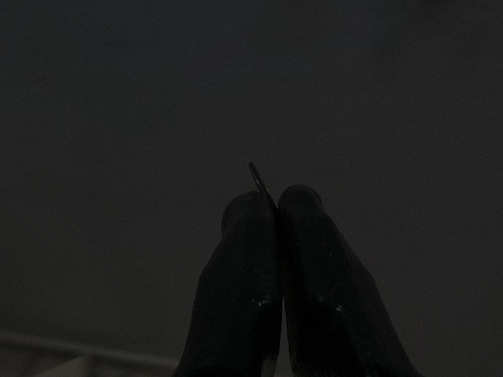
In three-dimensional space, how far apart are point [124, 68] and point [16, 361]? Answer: It's about 1.039 m.
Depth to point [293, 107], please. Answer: Close to 0.314 m.
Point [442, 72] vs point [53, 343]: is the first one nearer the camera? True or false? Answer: True.
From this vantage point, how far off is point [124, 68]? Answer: It's 0.321 m away.
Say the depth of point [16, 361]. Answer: The depth is 0.928 m.
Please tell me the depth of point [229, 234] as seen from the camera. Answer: I'd estimate 0.072 m.
